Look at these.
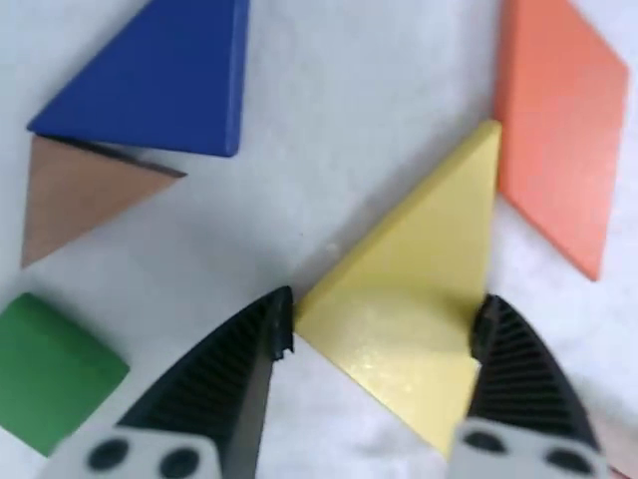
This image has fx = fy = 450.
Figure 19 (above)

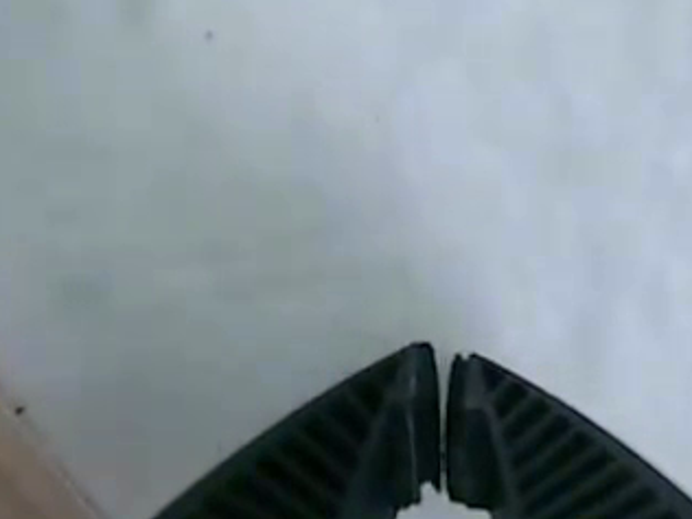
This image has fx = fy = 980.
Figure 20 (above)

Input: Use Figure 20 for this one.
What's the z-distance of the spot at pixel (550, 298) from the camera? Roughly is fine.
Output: Approx. 12 centimeters.
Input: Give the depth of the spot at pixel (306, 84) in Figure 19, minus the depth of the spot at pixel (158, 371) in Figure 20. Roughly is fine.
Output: -3 centimeters.
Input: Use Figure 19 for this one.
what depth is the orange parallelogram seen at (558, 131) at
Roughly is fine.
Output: Approx. 10 centimeters.
